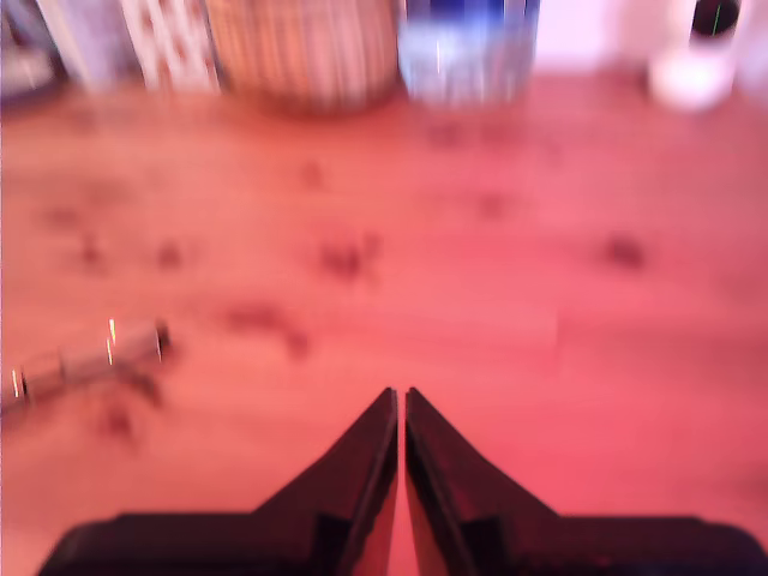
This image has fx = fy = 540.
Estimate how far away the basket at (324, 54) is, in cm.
59.7
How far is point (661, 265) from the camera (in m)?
0.362
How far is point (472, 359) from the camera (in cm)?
30.7
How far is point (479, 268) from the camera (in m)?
0.370
